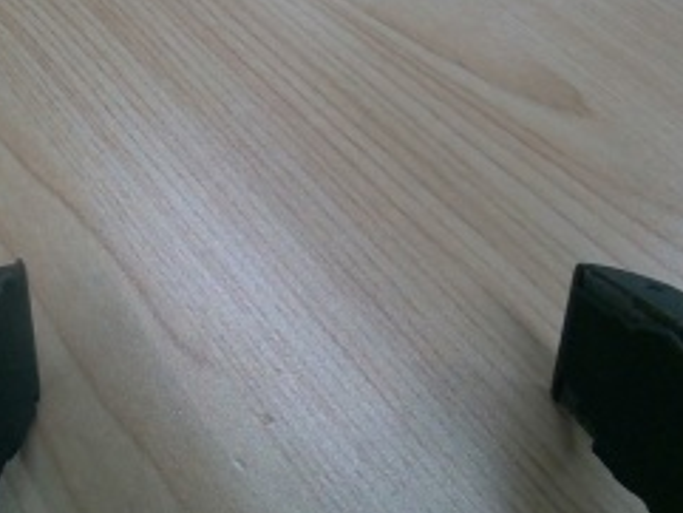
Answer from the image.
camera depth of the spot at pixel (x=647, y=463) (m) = 0.08
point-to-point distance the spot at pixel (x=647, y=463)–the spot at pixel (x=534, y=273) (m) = 0.04
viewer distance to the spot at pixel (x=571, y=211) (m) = 0.12
